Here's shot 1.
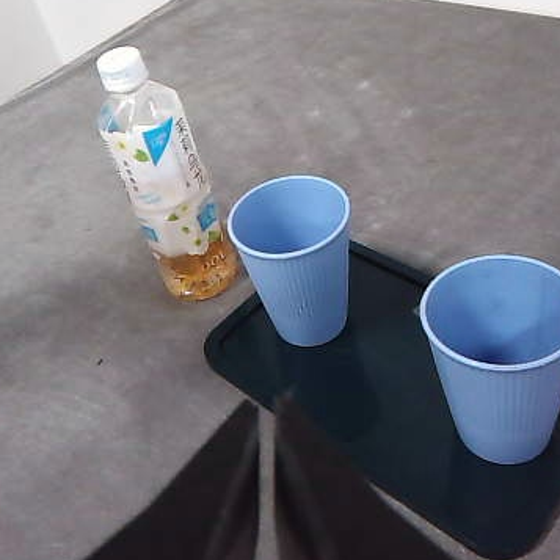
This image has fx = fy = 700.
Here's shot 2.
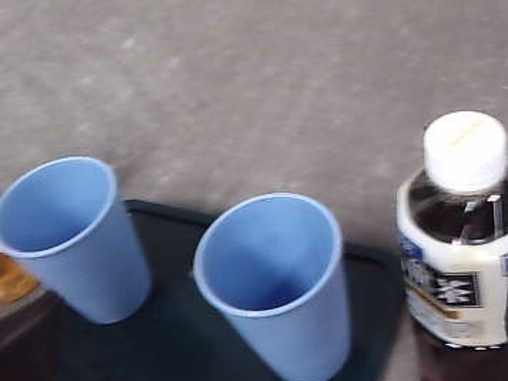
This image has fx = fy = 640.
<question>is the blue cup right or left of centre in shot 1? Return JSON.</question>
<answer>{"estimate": "right"}</answer>
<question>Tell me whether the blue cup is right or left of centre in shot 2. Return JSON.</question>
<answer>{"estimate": "left"}</answer>
